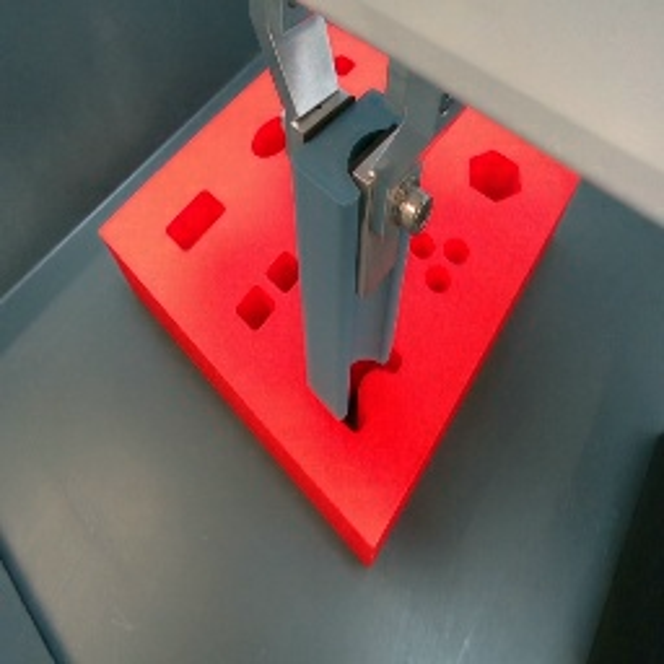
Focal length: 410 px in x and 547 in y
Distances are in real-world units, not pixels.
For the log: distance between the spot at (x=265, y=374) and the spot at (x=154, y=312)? The distance is about 0.118 m.
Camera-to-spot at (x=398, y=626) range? That's 0.208 m.
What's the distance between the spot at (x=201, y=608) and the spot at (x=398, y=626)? roughly 0.105 m
